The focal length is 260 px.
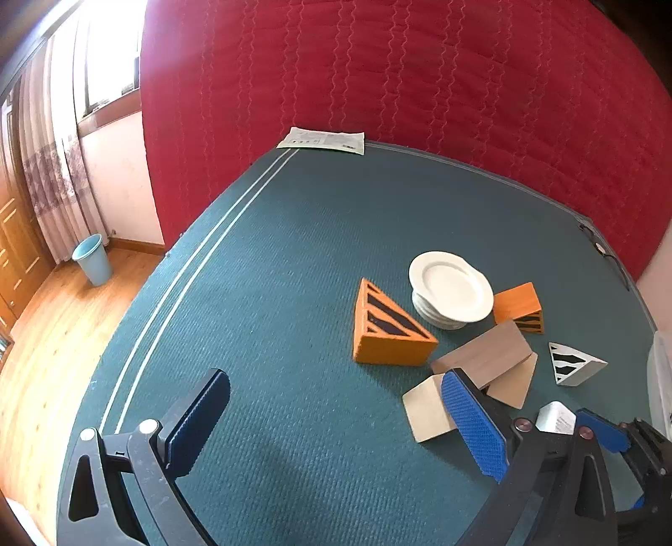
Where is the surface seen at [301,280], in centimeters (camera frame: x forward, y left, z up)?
(18.9, 2.6, 1.0)

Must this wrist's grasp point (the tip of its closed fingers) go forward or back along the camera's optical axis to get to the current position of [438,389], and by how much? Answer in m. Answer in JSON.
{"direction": "back", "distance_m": 0.018}

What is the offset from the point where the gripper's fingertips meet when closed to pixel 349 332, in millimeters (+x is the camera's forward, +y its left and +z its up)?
(33, -8, 10)

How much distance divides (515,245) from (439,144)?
29.6 cm

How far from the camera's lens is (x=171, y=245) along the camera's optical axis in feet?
2.339

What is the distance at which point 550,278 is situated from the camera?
226 mm

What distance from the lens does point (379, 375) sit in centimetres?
14.5

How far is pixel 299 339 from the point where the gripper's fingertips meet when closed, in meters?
0.036

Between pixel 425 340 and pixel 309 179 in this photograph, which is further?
pixel 309 179

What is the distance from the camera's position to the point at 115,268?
43.71 inches

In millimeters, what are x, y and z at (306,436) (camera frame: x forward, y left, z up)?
(119, 16, -74)

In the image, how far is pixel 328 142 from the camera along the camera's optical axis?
0.389 meters

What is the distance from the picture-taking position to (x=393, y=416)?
0.129 m

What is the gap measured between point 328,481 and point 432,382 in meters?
0.072

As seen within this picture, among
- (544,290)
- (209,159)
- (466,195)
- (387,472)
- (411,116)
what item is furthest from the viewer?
(209,159)

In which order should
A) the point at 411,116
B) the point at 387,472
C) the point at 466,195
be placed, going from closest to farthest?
the point at 387,472 → the point at 466,195 → the point at 411,116

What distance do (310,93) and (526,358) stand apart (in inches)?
21.00

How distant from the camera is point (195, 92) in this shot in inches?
15.16

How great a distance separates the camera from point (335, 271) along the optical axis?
198 mm

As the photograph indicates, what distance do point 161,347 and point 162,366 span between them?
14 mm

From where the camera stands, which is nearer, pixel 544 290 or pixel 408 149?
pixel 544 290

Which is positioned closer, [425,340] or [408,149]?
[425,340]

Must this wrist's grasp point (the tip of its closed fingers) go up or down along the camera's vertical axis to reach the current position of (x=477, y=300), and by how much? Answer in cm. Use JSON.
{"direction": "up", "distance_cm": 3.0}

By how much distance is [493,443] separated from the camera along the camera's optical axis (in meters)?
0.061

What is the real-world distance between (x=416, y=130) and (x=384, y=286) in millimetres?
405

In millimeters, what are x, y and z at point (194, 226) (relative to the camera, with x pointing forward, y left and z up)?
(223, 142, 67)

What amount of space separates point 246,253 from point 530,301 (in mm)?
234
